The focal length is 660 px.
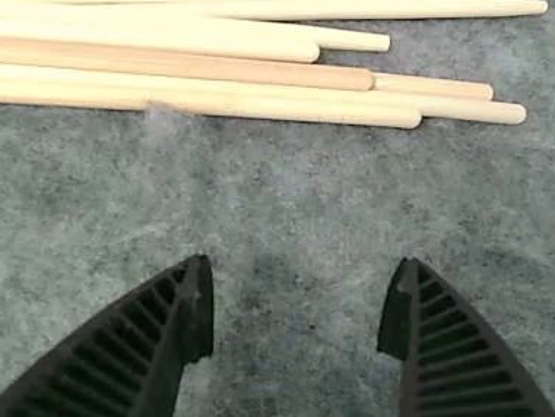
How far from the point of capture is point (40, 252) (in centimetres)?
14.9

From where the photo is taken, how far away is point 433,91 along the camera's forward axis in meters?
0.18

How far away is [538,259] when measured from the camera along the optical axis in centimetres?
16.9

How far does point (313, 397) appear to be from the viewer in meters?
0.15

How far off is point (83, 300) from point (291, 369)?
0.05m

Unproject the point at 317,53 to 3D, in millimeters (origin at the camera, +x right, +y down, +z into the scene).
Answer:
(10, -40, 170)

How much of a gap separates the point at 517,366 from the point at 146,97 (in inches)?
4.09

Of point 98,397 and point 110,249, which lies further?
point 110,249

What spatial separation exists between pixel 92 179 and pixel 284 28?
6.3 centimetres

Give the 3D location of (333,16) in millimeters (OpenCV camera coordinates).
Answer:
(15, -52, 178)

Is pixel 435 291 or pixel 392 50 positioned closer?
pixel 435 291

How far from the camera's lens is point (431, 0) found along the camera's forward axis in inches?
7.25

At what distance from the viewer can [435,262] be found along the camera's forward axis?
165 mm

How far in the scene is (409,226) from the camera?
0.546ft

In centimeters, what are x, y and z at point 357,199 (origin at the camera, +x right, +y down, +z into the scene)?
(2.0, -0.2, 16.6)

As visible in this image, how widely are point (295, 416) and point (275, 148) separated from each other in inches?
2.47

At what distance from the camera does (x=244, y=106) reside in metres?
0.17

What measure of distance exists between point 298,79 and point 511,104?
57mm

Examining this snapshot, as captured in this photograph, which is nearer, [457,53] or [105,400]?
[105,400]

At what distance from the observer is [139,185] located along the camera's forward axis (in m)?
0.16
